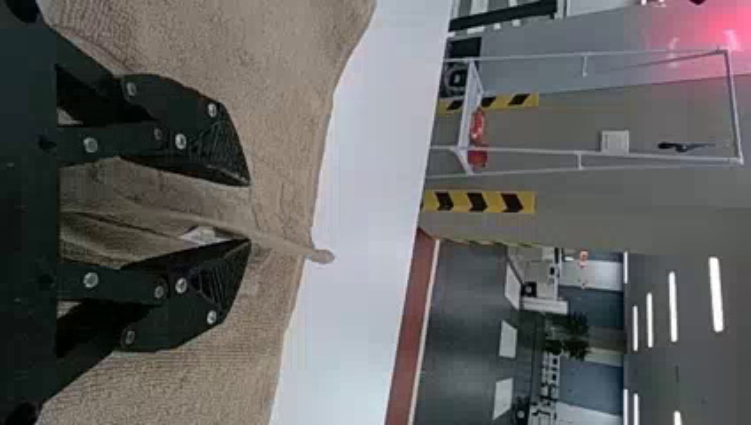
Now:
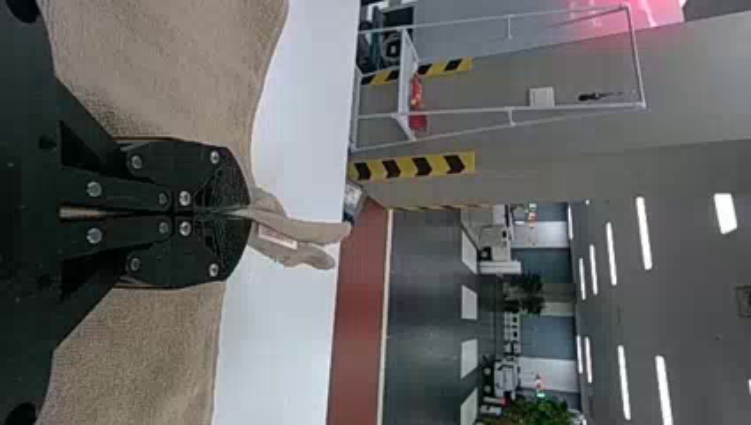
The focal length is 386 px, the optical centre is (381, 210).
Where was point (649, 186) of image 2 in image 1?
[735, 249]
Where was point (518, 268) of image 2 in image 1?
[563, 307]
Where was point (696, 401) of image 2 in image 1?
out of view
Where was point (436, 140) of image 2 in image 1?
[495, 177]
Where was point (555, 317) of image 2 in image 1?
[600, 365]
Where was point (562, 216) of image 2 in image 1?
[617, 258]
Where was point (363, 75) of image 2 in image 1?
hidden
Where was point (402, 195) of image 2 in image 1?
[452, 229]
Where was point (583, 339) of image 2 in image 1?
[631, 394]
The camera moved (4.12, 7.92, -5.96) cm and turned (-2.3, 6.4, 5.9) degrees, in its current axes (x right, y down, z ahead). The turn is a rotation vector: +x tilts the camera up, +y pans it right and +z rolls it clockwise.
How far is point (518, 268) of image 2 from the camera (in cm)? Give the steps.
Same point in image 1: (563, 307)
Lens distortion: small
Without the rotation = (563, 307) rotated by (2.3, -6.4, -5.9) degrees = (519, 271)
Parallax in y = 271 - 268 = 3 px, too small to triangulate
Depth ≈ 865.6 cm
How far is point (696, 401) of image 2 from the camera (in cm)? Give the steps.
Same point in image 1: out of view, so can't triangulate
Depth ≈ 406.6 cm
